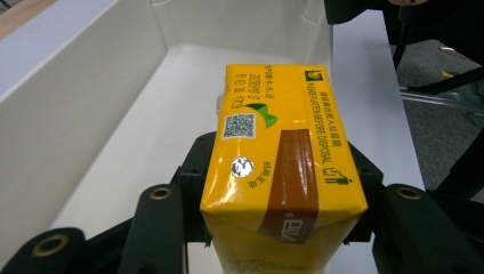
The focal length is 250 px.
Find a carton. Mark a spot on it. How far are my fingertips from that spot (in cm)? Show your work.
Where the fingertips would meet: at (263, 153), depth ≈ 11.4 cm
Carton: at (274, 166), depth ≈ 7.0 cm
Ahead = object depth - fingertip depth = 7.0 - 11.4 = -4.4 cm
Right of the fingertips ≈ -0.1 cm
Down from the fingertips ≈ 0.1 cm
Total distance = sqrt(ahead^2 + right^2 + down^2) = sqrt((-4.4)^2 + (-0.1)^2 + 0.1^2) = 4.4 cm
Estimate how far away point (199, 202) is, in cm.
7.7
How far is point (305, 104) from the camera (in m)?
0.084
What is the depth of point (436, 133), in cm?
121.7
